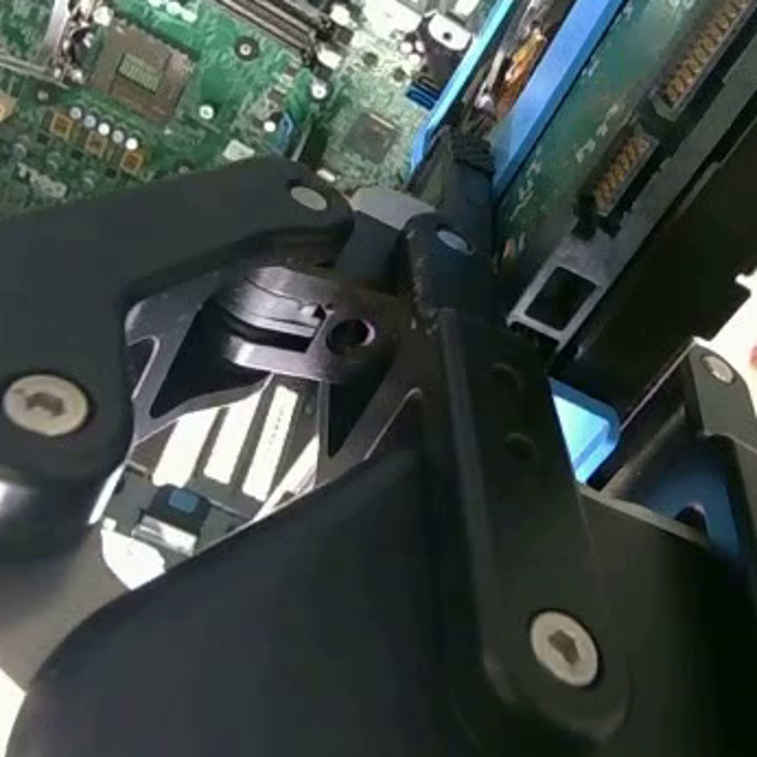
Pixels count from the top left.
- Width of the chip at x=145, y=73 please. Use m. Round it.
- I'd say 0.04 meters.
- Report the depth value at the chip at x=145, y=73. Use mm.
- Depth: 414 millimeters.
